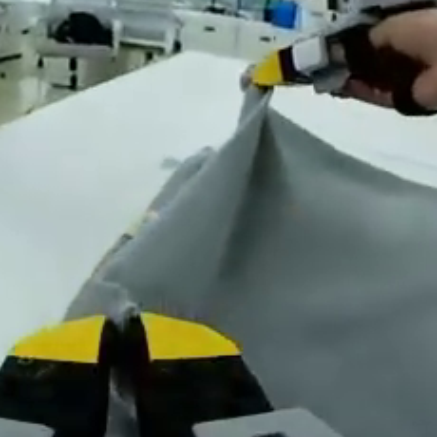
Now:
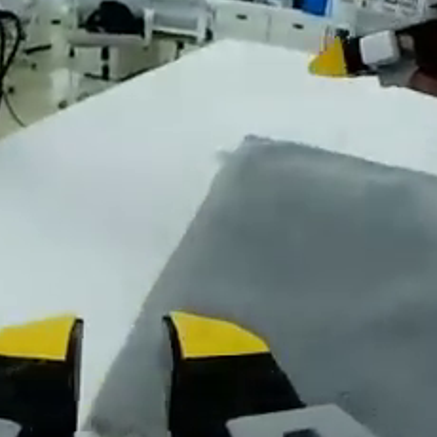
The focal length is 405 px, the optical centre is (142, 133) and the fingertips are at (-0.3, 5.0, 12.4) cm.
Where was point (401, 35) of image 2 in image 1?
[332, 41]
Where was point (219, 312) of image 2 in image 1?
[182, 312]
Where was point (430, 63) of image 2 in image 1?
[361, 69]
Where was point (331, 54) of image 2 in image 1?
[269, 62]
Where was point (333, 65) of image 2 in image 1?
[270, 73]
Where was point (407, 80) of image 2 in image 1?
[341, 87]
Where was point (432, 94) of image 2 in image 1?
[368, 100]
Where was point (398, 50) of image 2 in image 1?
[327, 55]
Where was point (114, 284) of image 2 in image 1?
[58, 280]
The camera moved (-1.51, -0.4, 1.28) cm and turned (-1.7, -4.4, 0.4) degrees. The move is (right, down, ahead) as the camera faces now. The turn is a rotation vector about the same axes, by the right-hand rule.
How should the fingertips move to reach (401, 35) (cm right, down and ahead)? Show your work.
Match in image 1: (332, 41)
Lens distortion: too large to triangulate
Estimated depth ≈ 23.9 cm
Right of the camera ≈ 18.6 cm
Down from the camera ≈ -7.0 cm
Offset = (right, down, depth) − fingertips = (18.6, -7.0, 23.9) − (-0.3, 5.0, 12.4) = (18.9, -12.0, 11.5) cm
Between the fingers? no
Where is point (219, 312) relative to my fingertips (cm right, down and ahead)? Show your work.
Match in image 1: (182, 312)
Lens distortion: too large to triangulate
Estimated depth ≈ 20.0 cm
Right of the camera ≈ 4.2 cm
Down from the camera ≈ 9.7 cm
Offset = (right, down, depth) − fingertips = (4.2, 9.7, 20.0) − (-0.3, 5.0, 12.4) = (4.5, 4.7, 7.6) cm
Between the fingers? no
